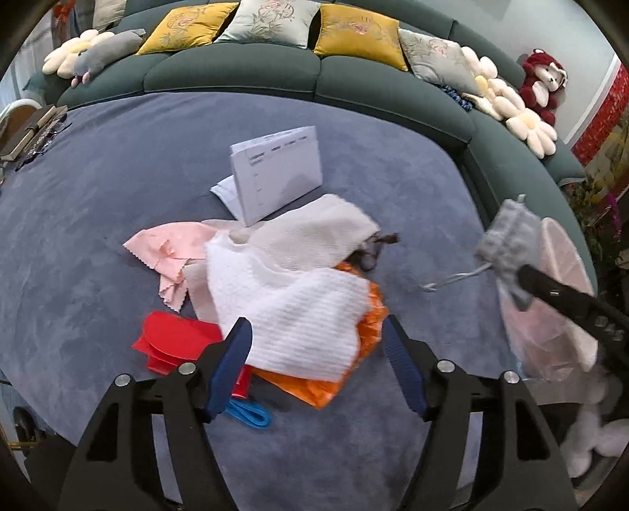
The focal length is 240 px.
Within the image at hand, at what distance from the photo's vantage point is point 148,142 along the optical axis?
275 millimetres

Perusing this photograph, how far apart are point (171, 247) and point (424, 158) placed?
41.4 cm

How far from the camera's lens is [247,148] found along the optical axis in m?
0.190

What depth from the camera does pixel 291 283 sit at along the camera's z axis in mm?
166

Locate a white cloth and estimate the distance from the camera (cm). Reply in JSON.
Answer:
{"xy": [291, 299], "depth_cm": 15.7}

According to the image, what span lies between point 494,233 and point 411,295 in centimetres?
10.8

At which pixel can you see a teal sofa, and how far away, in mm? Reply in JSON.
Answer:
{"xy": [244, 71], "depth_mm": 657}

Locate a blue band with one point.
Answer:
(248, 413)

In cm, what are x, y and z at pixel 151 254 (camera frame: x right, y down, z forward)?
(-15.3, 0.0, 18.9)

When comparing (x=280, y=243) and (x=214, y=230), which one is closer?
(x=280, y=243)

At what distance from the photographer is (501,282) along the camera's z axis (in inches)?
10.39

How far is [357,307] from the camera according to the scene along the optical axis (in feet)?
0.546

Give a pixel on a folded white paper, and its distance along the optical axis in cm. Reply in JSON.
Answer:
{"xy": [279, 173], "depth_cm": 22.7}

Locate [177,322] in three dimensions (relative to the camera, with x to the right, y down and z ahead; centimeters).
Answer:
(-10.8, 5.3, 16.2)

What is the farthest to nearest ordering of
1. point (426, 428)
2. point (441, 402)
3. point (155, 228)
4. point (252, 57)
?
point (252, 57)
point (155, 228)
point (426, 428)
point (441, 402)

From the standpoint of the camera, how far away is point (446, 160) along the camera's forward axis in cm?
40.0

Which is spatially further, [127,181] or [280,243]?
[127,181]

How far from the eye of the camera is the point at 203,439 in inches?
1.75

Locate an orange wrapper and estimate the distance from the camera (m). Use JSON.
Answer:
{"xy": [326, 385], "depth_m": 0.158}

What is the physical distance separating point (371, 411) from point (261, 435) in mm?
93

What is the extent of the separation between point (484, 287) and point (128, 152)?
0.544m

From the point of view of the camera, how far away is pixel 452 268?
0.264 metres

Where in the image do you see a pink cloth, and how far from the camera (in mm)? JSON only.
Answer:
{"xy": [169, 248], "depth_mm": 194}
